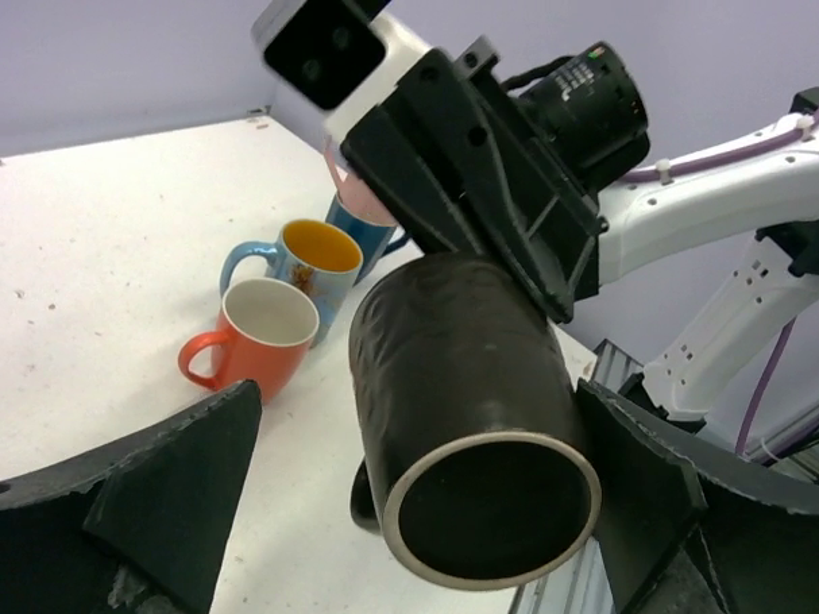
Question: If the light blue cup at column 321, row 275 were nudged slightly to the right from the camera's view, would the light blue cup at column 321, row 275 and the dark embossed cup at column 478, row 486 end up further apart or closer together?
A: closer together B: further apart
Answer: A

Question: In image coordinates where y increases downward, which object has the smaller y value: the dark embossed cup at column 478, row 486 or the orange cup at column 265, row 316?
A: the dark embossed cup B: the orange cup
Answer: B

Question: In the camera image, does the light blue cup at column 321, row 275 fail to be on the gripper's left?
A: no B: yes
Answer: A

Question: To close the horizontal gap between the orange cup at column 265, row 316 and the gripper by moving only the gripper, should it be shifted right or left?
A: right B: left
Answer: B

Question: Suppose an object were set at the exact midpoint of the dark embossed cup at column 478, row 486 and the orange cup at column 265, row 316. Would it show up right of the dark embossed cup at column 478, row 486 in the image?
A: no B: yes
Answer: A

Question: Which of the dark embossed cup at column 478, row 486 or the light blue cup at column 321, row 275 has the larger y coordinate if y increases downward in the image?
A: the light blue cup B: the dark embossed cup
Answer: B

